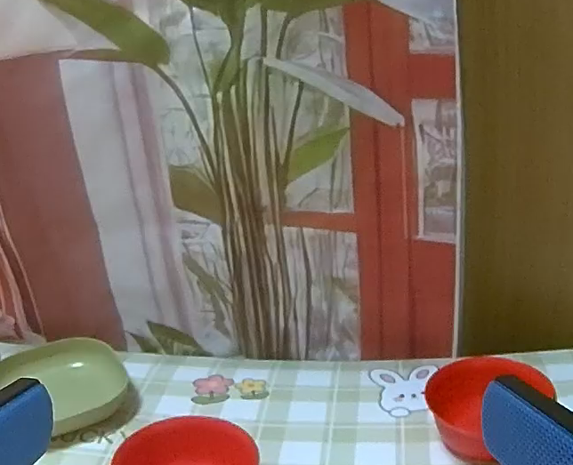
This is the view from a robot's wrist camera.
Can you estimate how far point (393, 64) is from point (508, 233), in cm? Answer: 21.4 cm
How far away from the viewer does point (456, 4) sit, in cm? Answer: 58.4 cm
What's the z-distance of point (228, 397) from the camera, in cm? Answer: 65.7 cm
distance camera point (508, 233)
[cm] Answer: 67.1 cm
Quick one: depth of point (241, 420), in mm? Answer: 618 mm
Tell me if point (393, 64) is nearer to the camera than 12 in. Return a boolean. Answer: false
